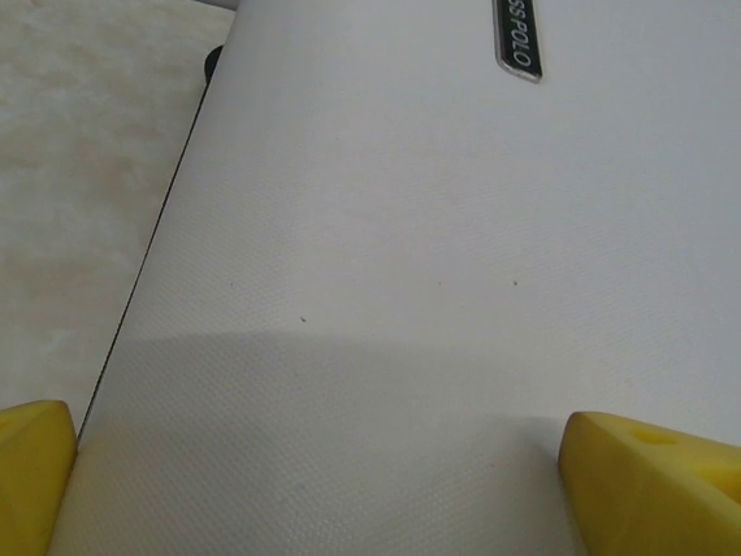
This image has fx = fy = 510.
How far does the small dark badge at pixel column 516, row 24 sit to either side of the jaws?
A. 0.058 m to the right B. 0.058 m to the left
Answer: A
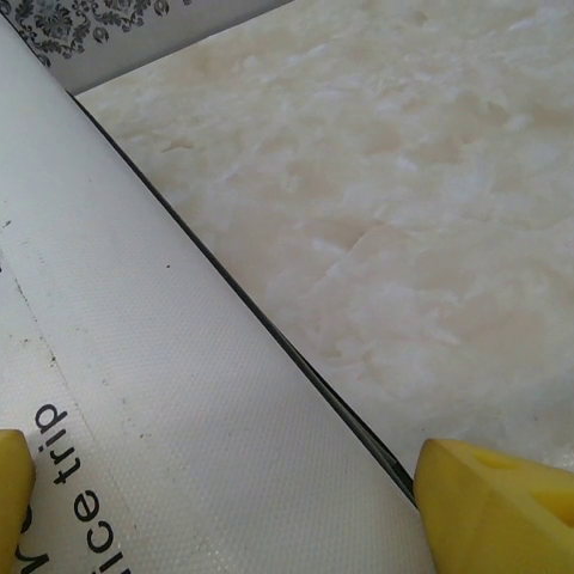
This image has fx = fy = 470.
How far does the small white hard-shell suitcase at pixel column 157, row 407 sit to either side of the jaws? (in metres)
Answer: 0.014 m to the left.
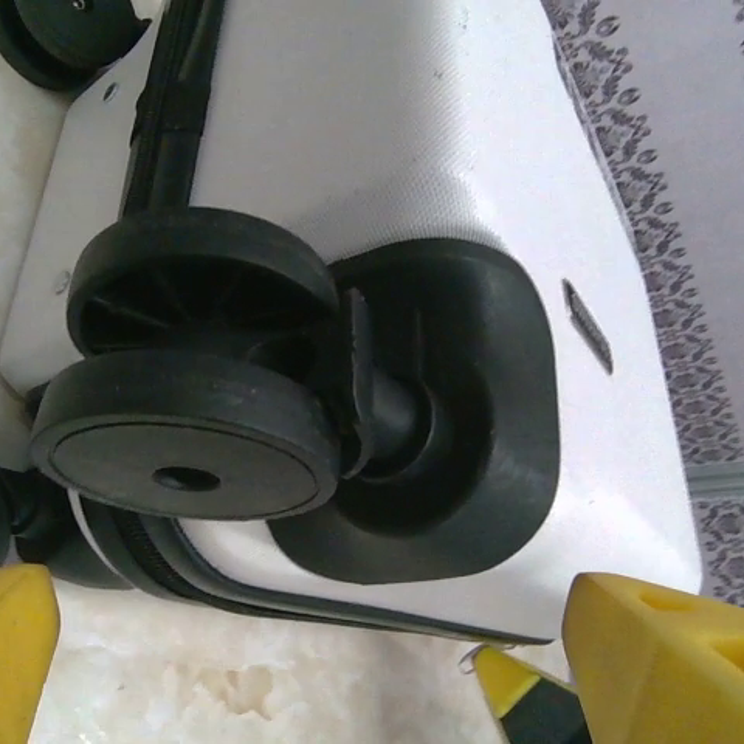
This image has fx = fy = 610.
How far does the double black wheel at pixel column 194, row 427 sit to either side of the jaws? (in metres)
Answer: 0.019 m to the left.
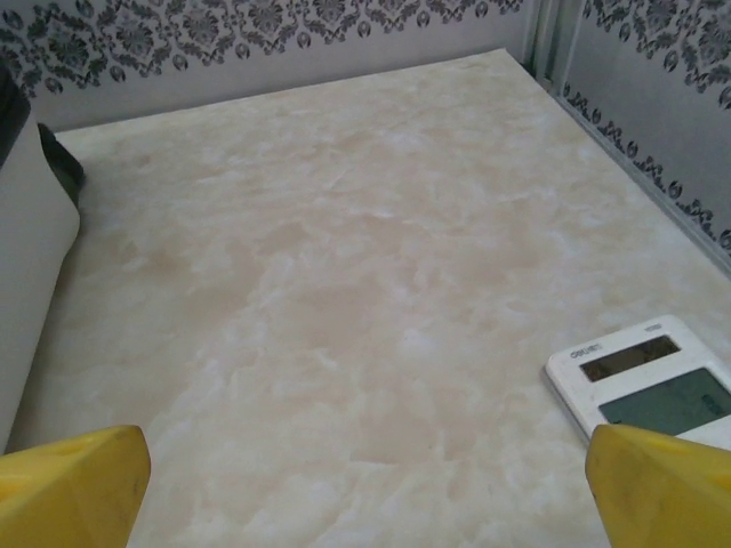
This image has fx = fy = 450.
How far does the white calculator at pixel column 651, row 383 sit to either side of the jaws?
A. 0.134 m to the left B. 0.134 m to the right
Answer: B
